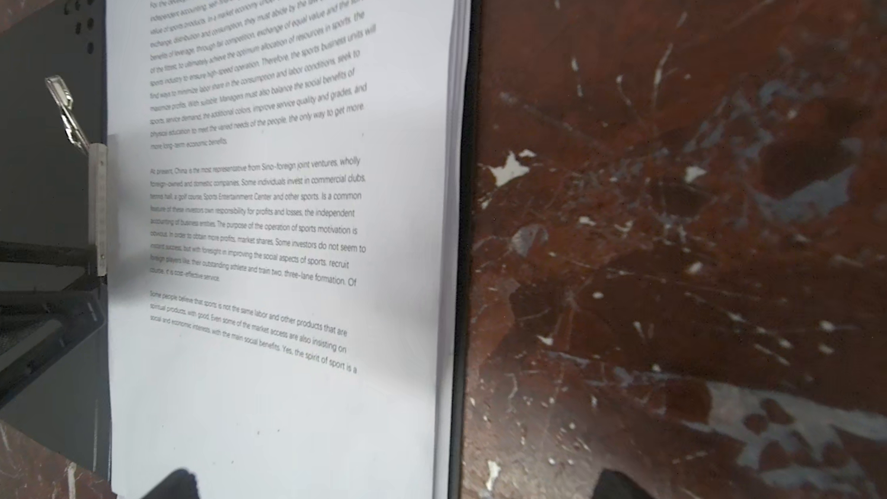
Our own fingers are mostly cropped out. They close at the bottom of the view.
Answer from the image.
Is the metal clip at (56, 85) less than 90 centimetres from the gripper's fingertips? yes
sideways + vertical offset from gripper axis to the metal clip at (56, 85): left 23.6 centimetres, up 6.3 centimetres
